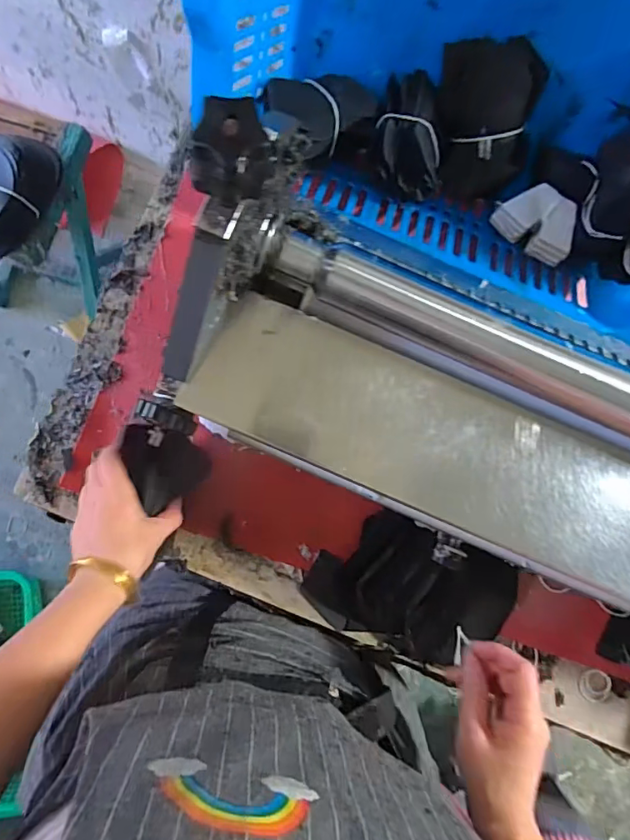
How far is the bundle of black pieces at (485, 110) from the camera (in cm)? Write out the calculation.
Endpoints: (485, 37), (485, 200)
Physical span ≈ 17.6 cm
Span in the image = 200 − 37 = 163 px
Focal length ≈ 510 px
Distance from the camera = focal length × physical span ÷ span in the image = 510 × 17.6 ÷ 163 = 55.1 cm
